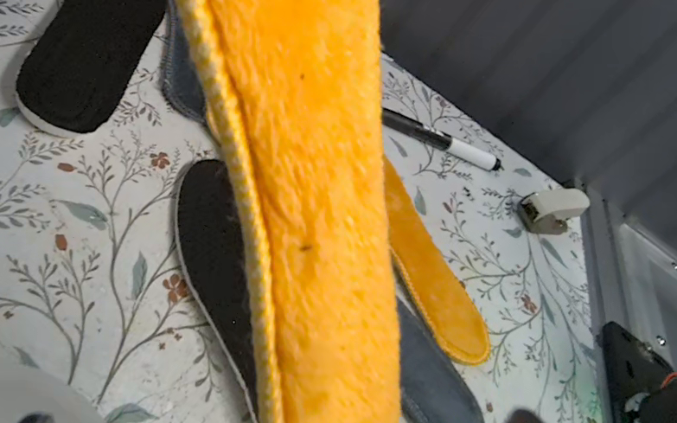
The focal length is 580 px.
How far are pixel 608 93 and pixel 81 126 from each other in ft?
1.81

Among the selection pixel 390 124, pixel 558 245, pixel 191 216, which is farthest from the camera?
pixel 558 245

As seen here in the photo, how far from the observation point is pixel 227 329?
0.34 m

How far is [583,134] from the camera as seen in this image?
692 millimetres

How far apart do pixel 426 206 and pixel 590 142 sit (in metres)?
0.28

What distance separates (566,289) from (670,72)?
248 millimetres

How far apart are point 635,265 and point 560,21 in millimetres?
257

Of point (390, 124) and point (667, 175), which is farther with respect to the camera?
point (667, 175)

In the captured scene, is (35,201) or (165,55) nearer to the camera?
(35,201)

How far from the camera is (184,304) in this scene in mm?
337

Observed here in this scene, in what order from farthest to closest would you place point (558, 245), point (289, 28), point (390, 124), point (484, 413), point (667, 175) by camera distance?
1. point (667, 175)
2. point (558, 245)
3. point (390, 124)
4. point (484, 413)
5. point (289, 28)

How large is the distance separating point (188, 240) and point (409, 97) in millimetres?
343

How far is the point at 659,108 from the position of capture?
653 mm

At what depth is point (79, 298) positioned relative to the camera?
303mm

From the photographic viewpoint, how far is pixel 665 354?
1.983 ft

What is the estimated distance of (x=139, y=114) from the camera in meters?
0.40

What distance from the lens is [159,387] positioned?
0.30m

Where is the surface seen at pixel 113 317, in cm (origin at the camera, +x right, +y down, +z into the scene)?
(-12.0, 5.1, 30.8)

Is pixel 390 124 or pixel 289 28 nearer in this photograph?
pixel 289 28

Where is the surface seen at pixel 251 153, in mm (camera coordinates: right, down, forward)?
(-17, -11, 113)

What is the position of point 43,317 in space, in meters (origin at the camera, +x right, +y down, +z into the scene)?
(-0.148, 0.049, 0.288)

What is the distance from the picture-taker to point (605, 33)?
623 millimetres

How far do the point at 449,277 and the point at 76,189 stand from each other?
27.9cm
